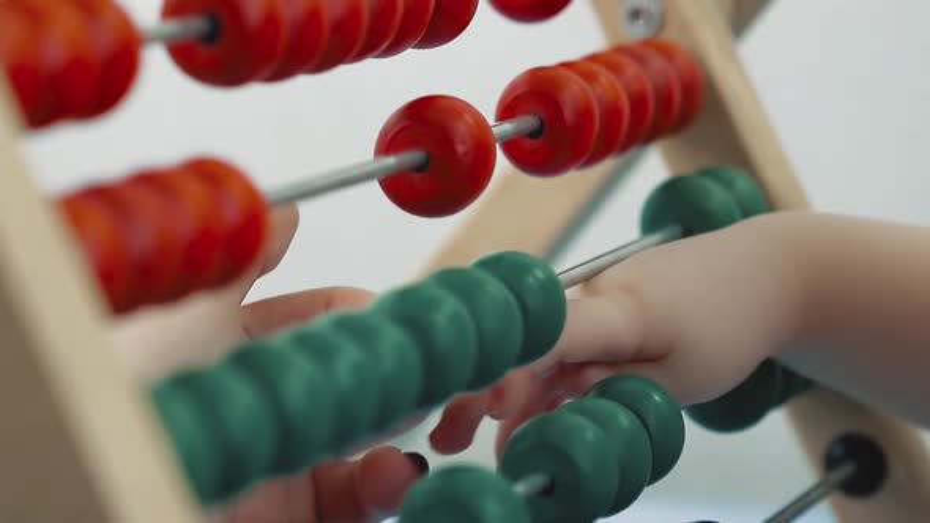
- What is the longest measurement of the red bead at [189, 227]? Use a full sentence.
- The real-world length of the red bead at [189, 227] comes to approximately 0.024m.
- Range to the green bead at [292, 402]? Use a full sentence.
- From where the picture was taken, the green bead at [292, 402] is about 0.396m away.
- Estimate the distance from the camera to the red bead at [189, 227]. Use a full sentence.
- The camera depth at the red bead at [189, 227] is 0.407m.
